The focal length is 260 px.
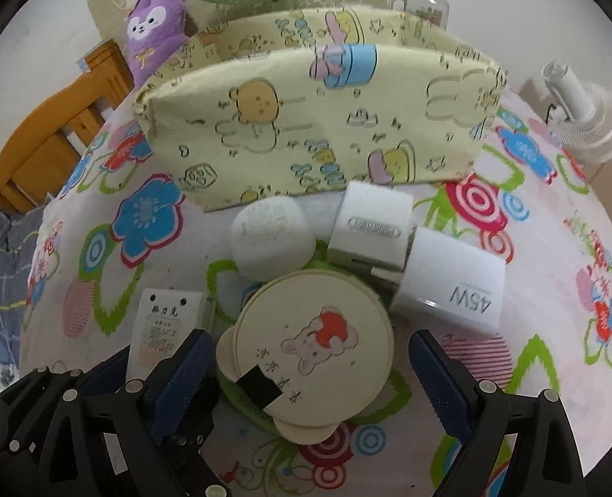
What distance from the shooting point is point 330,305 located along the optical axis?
0.111m

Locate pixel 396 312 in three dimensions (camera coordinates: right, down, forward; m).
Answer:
(0.045, 0.031, 0.119)

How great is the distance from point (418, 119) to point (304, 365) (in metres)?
0.133

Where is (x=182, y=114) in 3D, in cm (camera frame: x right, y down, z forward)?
(-5.7, -6.3, 9.8)

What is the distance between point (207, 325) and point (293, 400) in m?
0.062

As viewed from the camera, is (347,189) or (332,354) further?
(347,189)

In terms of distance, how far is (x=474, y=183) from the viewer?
0.545 ft

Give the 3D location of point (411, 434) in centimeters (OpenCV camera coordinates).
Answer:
(5.3, 9.3, 9.6)

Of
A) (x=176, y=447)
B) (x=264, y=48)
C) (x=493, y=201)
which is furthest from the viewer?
(x=264, y=48)

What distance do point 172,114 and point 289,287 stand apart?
3.92 inches

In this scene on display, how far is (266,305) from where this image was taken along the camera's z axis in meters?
0.113

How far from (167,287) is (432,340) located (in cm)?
15.5

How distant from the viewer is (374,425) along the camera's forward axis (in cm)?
10.2

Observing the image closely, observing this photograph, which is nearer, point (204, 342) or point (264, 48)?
point (204, 342)

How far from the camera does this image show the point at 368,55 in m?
0.083

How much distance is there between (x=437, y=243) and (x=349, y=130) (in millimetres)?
73

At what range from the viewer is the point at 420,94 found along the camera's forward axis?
99mm

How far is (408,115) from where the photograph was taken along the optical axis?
112mm

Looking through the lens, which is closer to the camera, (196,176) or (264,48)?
(196,176)

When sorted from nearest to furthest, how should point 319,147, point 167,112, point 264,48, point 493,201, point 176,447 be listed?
point 176,447 → point 167,112 → point 319,147 → point 493,201 → point 264,48

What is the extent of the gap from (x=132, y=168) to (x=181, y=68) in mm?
145

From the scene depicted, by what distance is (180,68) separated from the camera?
12.4 centimetres

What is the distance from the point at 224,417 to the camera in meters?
0.109
